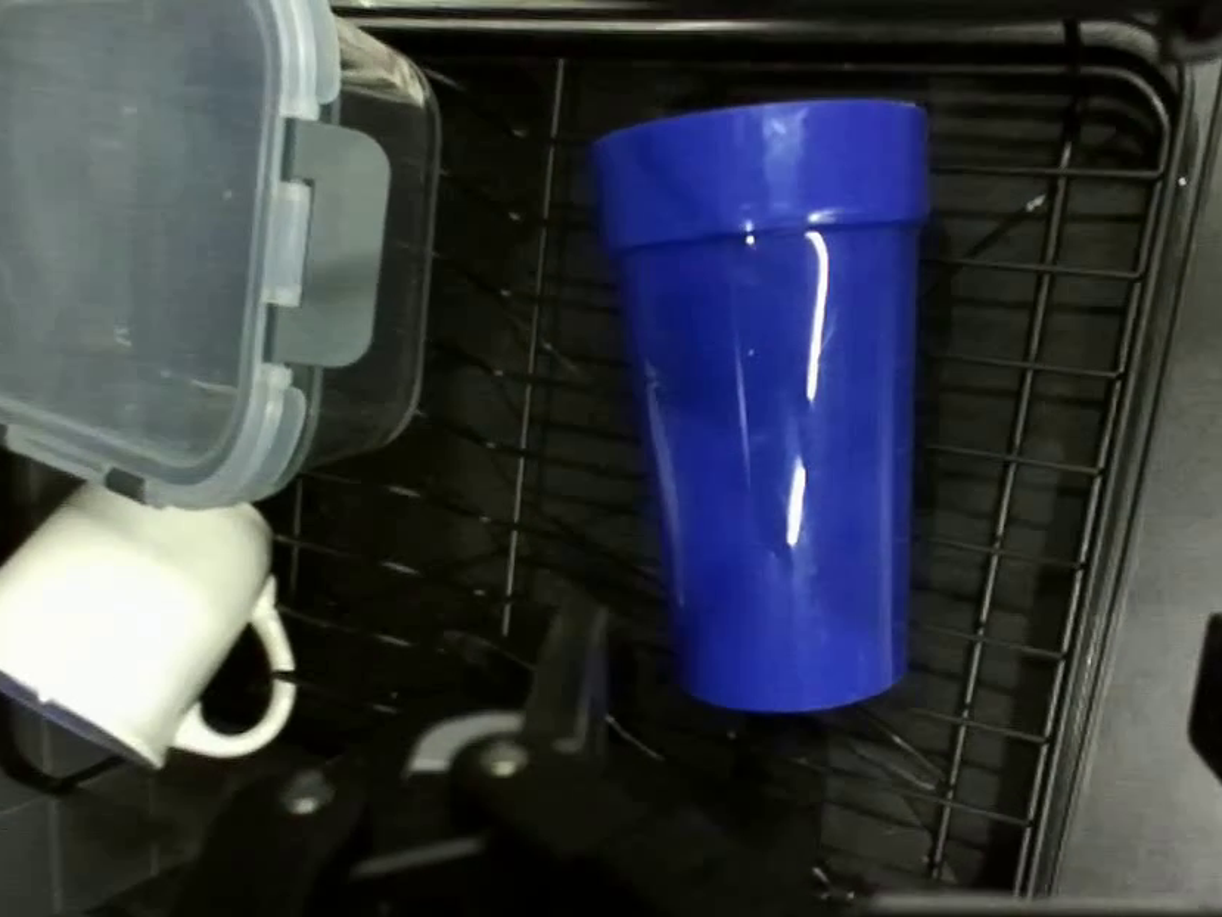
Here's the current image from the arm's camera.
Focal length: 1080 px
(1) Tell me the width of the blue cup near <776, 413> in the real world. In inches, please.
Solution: 2.8 in.
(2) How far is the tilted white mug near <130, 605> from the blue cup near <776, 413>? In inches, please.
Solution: 10.0 in.
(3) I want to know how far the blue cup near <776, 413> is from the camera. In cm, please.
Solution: 27.4 cm.
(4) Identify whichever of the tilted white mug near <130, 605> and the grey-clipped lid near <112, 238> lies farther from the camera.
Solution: The tilted white mug.
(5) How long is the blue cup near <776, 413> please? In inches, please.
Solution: 6.0 in.
